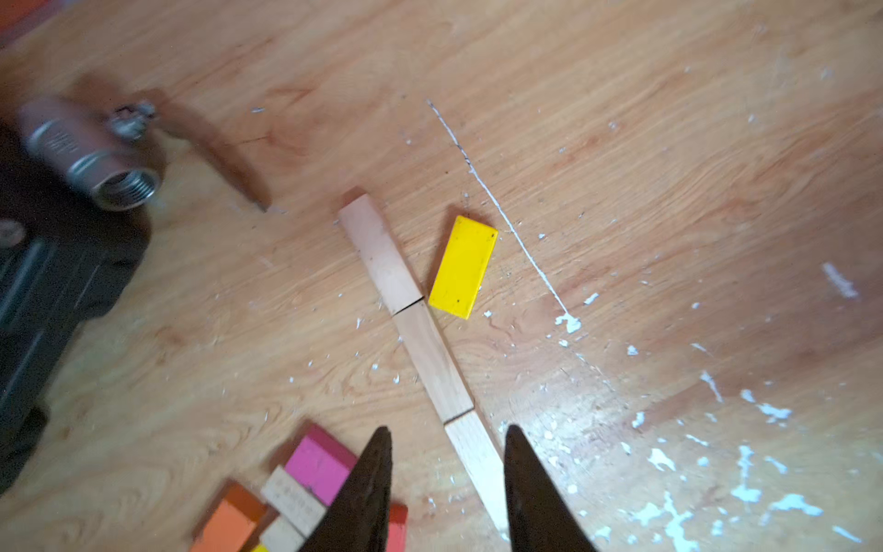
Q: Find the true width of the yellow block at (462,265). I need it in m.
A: ~0.029 metres
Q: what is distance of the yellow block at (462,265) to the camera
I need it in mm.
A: ~204 millimetres
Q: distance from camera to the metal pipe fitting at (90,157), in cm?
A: ~18.6 centimetres
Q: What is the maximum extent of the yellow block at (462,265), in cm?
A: ~5.9 centimetres
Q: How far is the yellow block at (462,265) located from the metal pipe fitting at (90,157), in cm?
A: ~23.5 centimetres
